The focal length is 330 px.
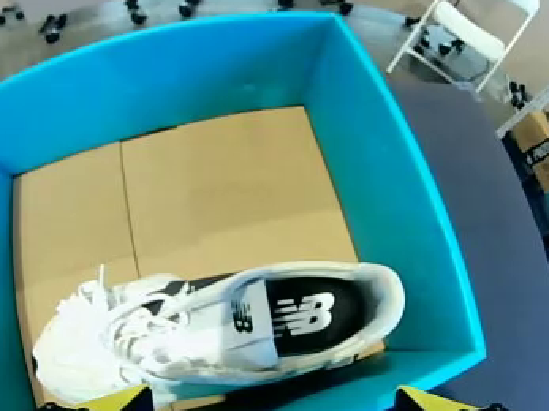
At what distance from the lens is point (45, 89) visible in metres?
0.229

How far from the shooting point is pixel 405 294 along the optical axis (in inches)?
9.67

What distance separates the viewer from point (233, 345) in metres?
0.177

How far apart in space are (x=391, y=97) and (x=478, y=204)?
0.803ft

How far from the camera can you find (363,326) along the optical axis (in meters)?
0.245

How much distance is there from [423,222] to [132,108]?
0.279 metres

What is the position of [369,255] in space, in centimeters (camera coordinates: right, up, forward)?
(8.8, -4.4, 29.7)

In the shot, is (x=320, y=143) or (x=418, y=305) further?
(x=320, y=143)

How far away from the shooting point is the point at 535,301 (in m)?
0.342

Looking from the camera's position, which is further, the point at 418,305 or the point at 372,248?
the point at 372,248

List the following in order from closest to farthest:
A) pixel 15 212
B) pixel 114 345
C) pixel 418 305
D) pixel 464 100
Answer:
1. pixel 114 345
2. pixel 418 305
3. pixel 15 212
4. pixel 464 100

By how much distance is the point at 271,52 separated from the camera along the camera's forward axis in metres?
0.294

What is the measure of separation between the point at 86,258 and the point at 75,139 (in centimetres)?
12.7

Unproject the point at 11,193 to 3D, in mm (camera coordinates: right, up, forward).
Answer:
(-298, 31, 296)

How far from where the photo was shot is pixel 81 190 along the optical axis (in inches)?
12.19

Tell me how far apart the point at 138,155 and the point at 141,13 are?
5.528 ft

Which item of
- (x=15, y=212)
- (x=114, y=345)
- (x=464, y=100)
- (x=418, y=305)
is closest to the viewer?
(x=114, y=345)

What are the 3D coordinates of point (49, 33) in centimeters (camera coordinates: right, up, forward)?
(-124.4, 105.9, 140.3)

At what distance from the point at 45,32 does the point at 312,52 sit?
2.029m

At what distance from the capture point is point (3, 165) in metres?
0.279

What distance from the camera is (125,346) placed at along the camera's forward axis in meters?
0.185

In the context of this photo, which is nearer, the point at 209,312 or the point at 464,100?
the point at 209,312

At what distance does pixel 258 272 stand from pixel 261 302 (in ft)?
0.070
